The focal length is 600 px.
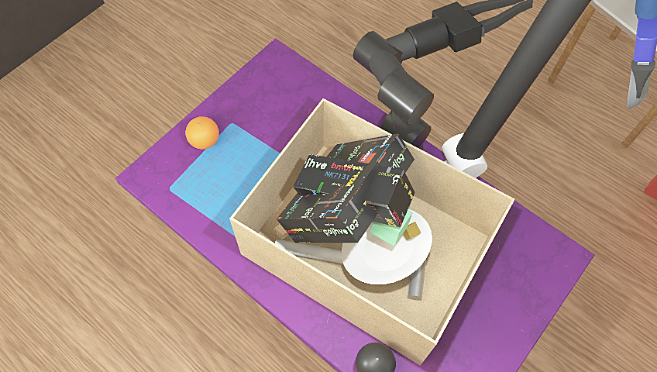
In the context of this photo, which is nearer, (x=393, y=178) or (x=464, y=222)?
(x=393, y=178)

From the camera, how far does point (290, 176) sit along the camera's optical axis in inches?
47.15

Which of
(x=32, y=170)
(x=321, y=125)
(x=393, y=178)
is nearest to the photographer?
(x=393, y=178)

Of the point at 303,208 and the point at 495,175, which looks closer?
the point at 303,208

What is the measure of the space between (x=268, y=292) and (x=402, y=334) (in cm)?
28.5

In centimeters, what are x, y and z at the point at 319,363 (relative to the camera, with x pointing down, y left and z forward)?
(56.2, 2.8, 189.9)

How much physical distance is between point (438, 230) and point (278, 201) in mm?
327

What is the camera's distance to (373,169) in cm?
99.9

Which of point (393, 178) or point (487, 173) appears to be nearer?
point (393, 178)

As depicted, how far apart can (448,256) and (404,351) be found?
21.8cm

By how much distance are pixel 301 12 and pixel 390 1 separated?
1.288ft

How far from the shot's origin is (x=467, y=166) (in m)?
1.117

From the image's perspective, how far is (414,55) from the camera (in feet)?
3.902

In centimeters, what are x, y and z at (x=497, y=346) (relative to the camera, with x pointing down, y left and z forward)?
(29.6, -31.0, 110.2)

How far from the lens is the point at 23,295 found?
6.519 ft

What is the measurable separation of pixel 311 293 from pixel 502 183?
1300 mm

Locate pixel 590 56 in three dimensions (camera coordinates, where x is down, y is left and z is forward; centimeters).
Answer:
(-53.9, -109.0, 248.7)

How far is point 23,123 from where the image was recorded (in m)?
2.298

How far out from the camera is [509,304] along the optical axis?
3.739 feet

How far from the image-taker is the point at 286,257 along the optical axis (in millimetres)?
1021

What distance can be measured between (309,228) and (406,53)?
0.413 metres

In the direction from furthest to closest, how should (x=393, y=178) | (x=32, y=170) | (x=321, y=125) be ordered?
(x=32, y=170), (x=321, y=125), (x=393, y=178)

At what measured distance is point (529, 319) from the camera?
1126 mm
